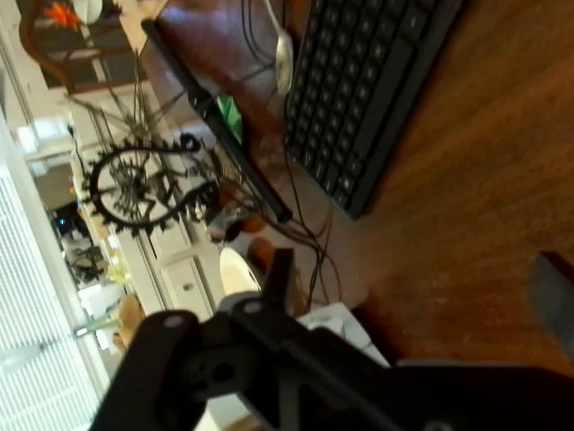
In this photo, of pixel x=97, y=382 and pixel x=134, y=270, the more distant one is pixel x=97, y=382.
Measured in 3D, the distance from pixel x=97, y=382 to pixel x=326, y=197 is 1.98 m.
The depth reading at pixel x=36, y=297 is 2.02 m.
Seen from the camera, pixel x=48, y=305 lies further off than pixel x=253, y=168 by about 1.50 m.
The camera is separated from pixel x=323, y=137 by 0.43 m.
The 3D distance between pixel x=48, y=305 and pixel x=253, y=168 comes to 1.86 m.
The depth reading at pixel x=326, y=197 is 0.51 m.
